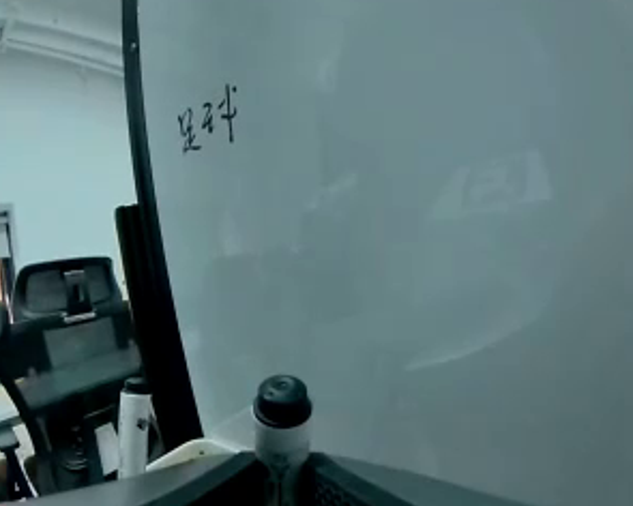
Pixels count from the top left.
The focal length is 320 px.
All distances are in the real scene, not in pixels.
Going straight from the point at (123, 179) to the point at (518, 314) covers 101 inches.
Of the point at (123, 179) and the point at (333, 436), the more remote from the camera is the point at (123, 179).
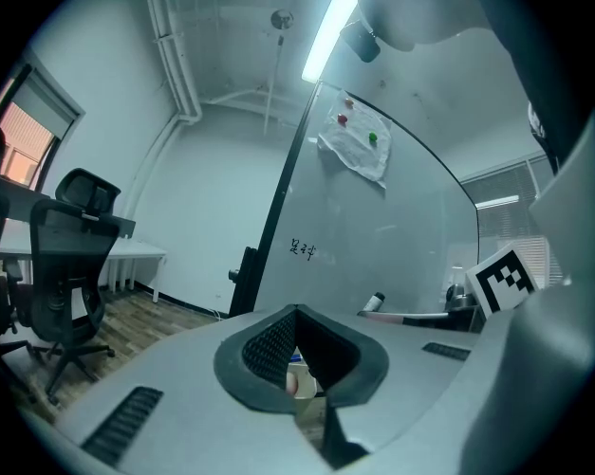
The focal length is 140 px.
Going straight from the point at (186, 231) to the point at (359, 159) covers 83 inches.
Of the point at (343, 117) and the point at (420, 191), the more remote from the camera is the point at (420, 191).
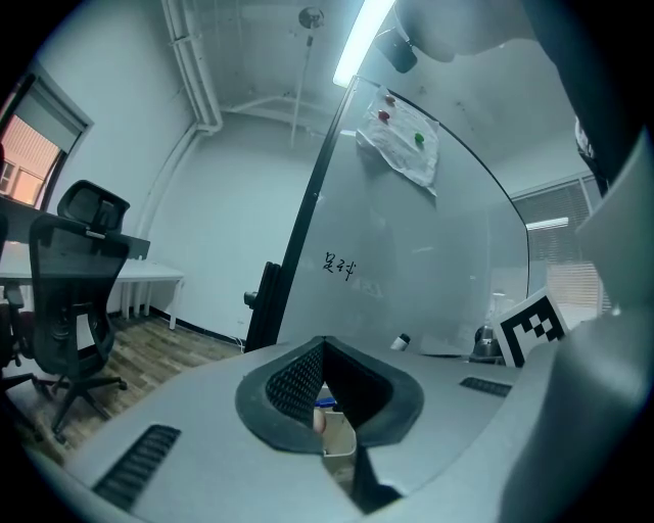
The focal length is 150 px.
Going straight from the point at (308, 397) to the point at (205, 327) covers 88 inches.
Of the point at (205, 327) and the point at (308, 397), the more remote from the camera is the point at (205, 327).
